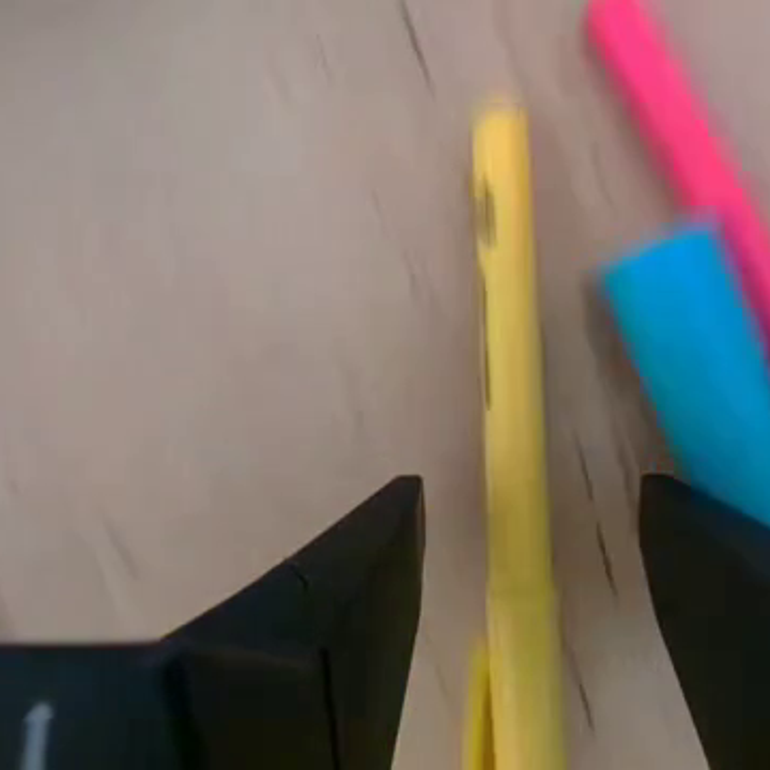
### In the camera image, which one lacks the other on its right side: the yellow marker at (503, 448) or the blue marker at (713, 366)?
the blue marker

### To find the blue marker at (713, 366) in the image after spotting the yellow marker at (503, 448), should I look right or left?
right

